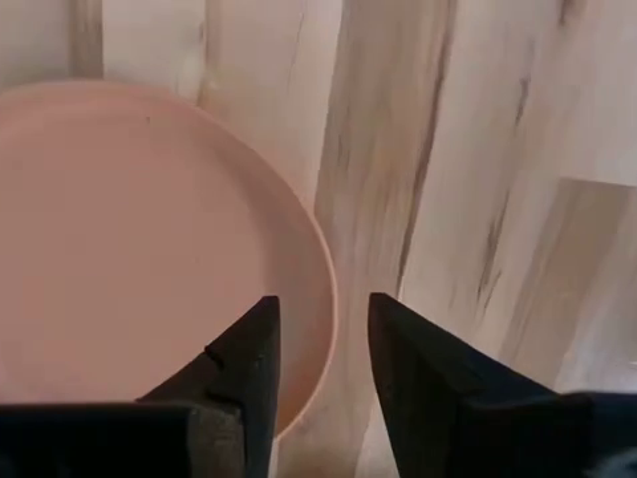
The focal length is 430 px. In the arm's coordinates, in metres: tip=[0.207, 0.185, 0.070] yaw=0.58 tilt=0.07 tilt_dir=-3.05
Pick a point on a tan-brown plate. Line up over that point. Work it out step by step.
Tan-brown plate: at (93, 252)
Spot straight below the gripper: (322, 219)
Offset right in the picture ≈ -0.103 m
Offset up in the picture ≈ -0.017 m
Picture right, in the arm's axes = (cos(yaw), sin(yaw)) = (cos(0.58), sin(0.58)) = (0.836, 0.548)
Picture up, in the arm's axes = (-sin(yaw), cos(yaw)) = (-0.548, 0.836)
Move = offset right * picture right + offset up * picture up = -0.103 * (0.836, 0.548) + (-0.017) * (-0.548, 0.836) = (-0.077, -0.071) m
New position = tip + move = (0.207, 0.185) + (-0.077, -0.071) = (0.130, 0.114) m
Length of the move = sqrt((-0.077)^2 + (-0.071)^2) = 0.105 m
Lined up to begin with (within 0.02 m)? 0.105 >= 0.02, so no
